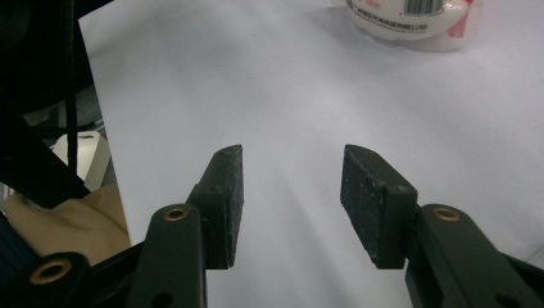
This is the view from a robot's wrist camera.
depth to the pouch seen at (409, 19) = 0.182 m
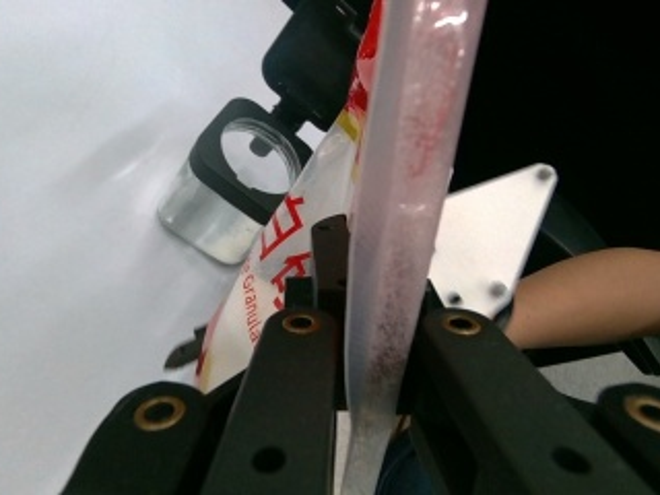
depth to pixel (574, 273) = 0.355 m
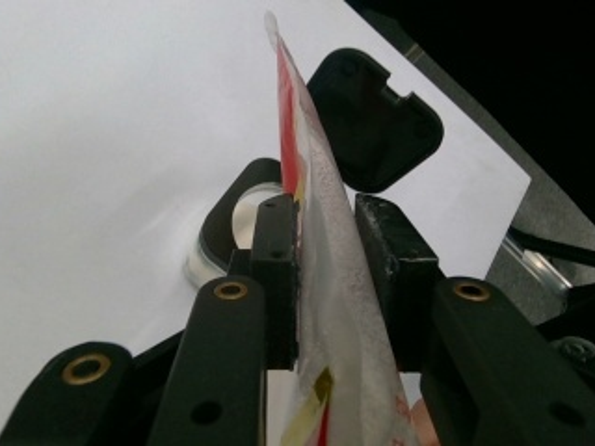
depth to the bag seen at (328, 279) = 0.084 m
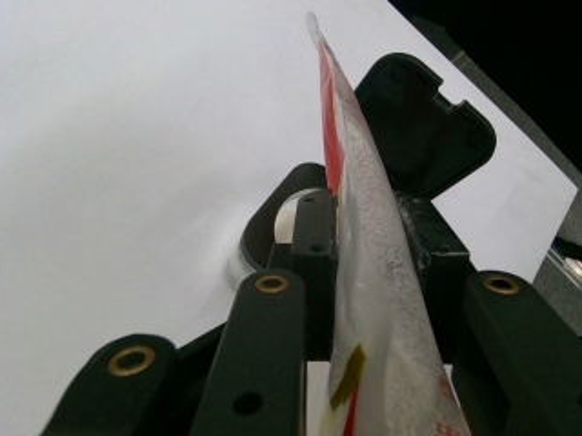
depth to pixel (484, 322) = 0.066 m
